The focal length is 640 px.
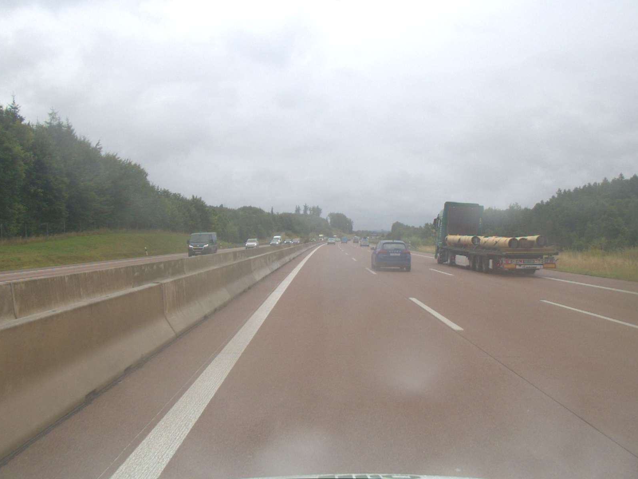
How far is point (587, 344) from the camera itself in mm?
9802

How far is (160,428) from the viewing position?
5195 mm

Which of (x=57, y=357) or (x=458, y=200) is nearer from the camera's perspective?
(x=57, y=357)

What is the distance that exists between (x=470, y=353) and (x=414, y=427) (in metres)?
3.63

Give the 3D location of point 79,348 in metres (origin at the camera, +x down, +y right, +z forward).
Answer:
(0.98, -2.27, 6.17)

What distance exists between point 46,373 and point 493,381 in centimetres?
455

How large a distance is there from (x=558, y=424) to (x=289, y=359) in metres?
3.75

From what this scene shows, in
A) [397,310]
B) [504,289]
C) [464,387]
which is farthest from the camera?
[504,289]

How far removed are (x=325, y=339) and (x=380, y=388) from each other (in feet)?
10.5

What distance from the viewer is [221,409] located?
5.84 meters

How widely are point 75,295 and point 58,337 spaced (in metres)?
6.68

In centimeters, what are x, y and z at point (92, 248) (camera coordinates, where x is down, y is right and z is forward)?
(101, -2604, 7484)

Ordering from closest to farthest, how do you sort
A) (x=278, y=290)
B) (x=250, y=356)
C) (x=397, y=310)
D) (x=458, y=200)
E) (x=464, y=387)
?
(x=464, y=387) < (x=250, y=356) < (x=397, y=310) < (x=278, y=290) < (x=458, y=200)

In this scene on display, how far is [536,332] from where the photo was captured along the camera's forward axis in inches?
434

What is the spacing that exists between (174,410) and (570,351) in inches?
232

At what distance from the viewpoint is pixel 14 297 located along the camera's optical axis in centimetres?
969

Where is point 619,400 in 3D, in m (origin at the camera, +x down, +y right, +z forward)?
(1.51, 2.95, 6.27)

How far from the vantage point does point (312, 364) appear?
26.2ft

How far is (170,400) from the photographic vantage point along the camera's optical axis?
6008mm

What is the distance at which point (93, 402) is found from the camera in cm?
621

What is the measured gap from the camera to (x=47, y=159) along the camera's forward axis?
78221 millimetres

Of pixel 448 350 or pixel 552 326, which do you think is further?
pixel 552 326

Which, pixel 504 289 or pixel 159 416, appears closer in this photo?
pixel 159 416
